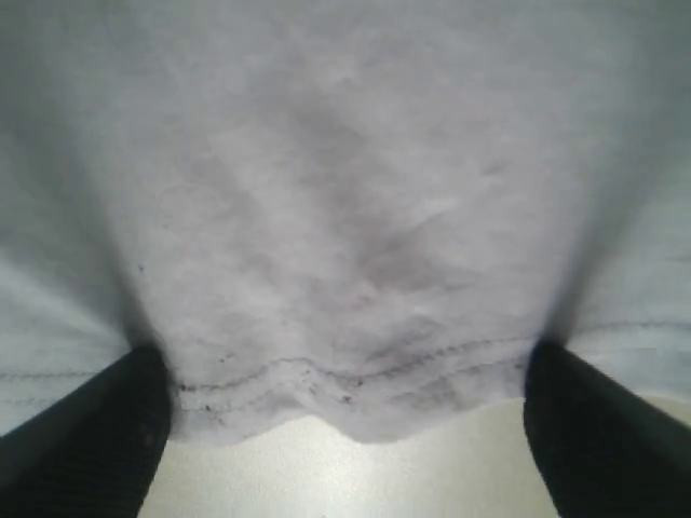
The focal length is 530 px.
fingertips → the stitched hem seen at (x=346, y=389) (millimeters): 2
